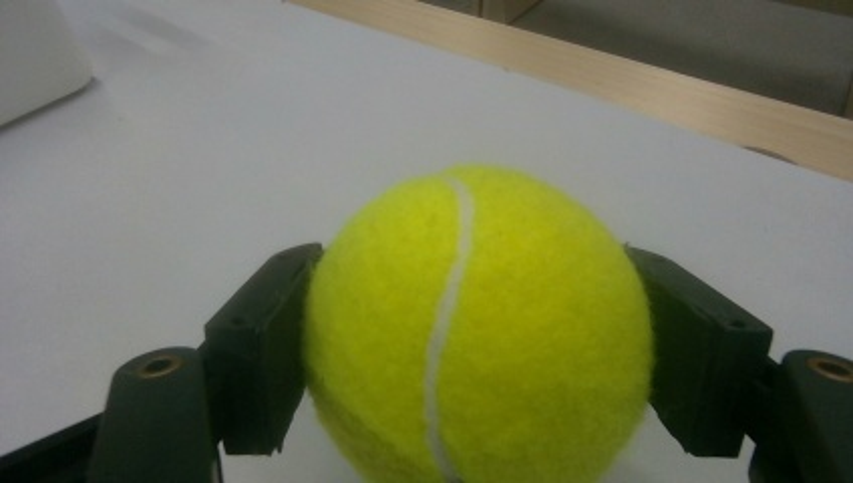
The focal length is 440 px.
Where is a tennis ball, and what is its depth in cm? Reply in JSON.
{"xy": [477, 341], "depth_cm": 6.5}
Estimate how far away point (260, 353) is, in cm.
6.5
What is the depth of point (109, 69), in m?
0.28
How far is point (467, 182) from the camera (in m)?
0.08
